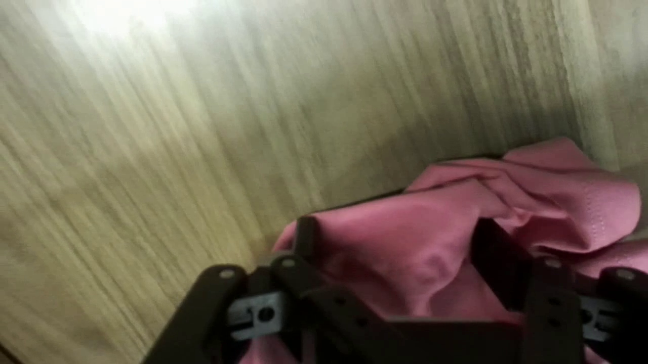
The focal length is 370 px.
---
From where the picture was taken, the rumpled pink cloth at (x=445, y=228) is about 14.6 cm away.
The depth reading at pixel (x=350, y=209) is 15.7 cm.
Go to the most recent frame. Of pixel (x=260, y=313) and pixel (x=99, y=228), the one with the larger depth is pixel (x=99, y=228).
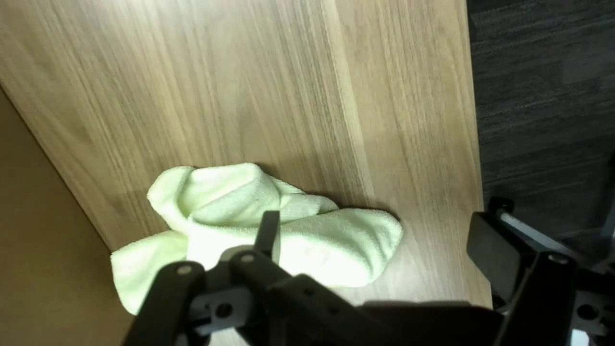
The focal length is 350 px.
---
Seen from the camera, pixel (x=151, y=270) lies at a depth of 33.2 cm.
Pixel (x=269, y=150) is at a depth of 34.4 cm.
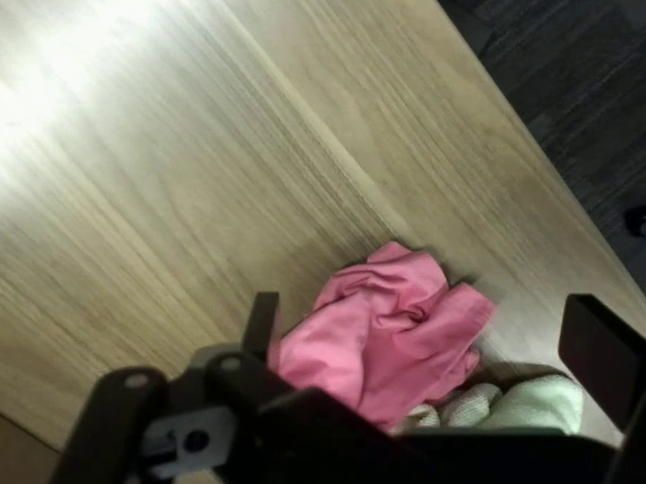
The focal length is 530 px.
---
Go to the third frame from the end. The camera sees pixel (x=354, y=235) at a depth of 15.3 cm.
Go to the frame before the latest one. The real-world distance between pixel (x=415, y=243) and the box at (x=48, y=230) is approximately 35.8 cm.
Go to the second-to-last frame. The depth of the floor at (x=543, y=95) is 105.4 cm.
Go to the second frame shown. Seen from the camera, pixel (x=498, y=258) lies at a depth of 13.6 cm.
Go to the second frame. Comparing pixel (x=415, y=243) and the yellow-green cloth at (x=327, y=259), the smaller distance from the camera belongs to the yellow-green cloth at (x=327, y=259).
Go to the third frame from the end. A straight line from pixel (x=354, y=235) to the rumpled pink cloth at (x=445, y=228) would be 3.6 cm long.
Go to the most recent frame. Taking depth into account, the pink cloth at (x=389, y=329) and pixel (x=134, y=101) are 23.5 cm apart.
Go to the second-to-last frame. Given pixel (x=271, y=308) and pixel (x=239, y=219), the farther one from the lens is pixel (x=239, y=219).
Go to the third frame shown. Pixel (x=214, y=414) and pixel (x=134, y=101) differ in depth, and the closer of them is pixel (x=214, y=414).
